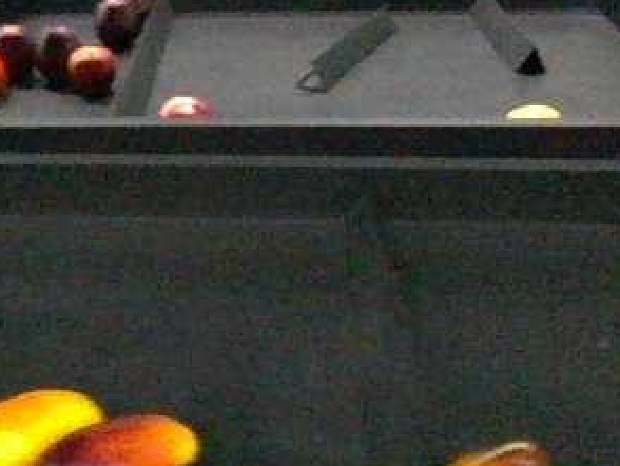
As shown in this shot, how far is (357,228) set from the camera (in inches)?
36.17

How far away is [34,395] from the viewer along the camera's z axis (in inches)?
24.74

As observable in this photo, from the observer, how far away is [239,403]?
2.248ft

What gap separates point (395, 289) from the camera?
0.825 metres

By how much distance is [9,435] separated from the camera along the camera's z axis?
0.584 m

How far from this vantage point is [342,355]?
74.7 cm

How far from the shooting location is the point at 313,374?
0.722 metres

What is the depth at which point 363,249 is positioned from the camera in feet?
2.879

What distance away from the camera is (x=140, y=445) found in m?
0.585
